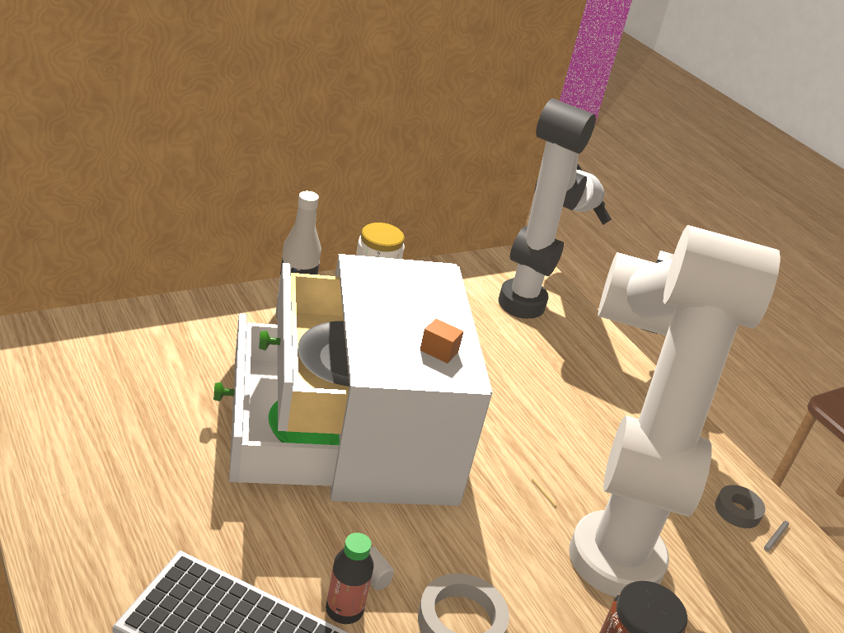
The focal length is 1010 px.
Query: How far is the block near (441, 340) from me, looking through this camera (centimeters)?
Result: 130 centimeters
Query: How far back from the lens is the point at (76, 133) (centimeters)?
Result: 148 centimeters
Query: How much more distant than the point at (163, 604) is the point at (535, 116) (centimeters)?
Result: 73 centimeters
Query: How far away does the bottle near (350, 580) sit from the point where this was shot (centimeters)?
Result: 116 centimeters
